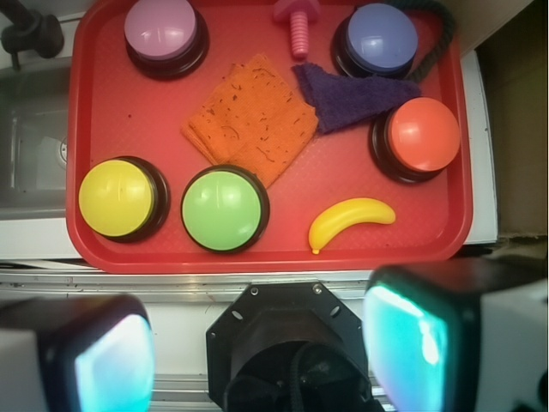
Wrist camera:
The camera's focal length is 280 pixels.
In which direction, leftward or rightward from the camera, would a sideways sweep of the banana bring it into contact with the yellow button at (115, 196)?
leftward
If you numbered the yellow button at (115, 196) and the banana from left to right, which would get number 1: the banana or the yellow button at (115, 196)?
the yellow button
